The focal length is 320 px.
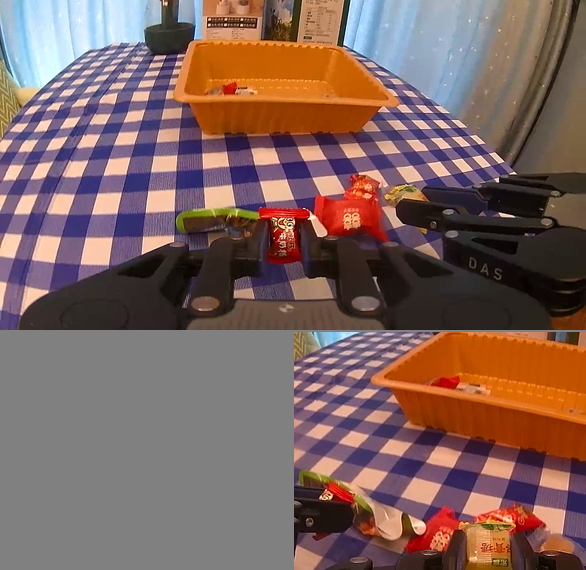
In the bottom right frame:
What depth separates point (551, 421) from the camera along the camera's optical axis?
11.13 inches

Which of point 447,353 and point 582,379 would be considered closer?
point 582,379

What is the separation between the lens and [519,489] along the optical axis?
0.280 meters

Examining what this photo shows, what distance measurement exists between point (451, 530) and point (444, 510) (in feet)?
0.118

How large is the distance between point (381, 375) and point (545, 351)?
236mm

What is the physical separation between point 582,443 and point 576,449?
1.1 centimetres

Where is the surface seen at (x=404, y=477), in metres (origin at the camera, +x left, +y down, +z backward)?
(0.033, 0.024, -0.300)

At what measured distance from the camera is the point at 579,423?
26.1cm

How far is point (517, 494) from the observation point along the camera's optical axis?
27.4cm

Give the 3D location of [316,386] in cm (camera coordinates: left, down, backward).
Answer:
(20.5, -10.5, -49.5)

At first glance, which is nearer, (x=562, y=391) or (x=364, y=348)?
(x=562, y=391)

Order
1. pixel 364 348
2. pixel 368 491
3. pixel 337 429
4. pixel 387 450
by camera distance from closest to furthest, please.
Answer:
pixel 368 491 < pixel 387 450 < pixel 337 429 < pixel 364 348

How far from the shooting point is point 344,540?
0.780ft

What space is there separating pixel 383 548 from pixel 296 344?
4.108 ft

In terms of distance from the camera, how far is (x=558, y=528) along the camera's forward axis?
0.237 metres

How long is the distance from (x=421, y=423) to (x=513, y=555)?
27.6 cm

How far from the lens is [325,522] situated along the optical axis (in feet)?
0.522

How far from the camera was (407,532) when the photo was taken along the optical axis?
0.759 ft

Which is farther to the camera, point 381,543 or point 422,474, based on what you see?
point 422,474

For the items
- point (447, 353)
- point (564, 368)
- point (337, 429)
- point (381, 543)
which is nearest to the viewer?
point (381, 543)

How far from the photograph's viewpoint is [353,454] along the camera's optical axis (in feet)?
1.100

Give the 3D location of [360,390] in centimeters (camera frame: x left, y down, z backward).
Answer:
(12.1, -8.9, -46.8)

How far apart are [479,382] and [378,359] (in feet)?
0.712
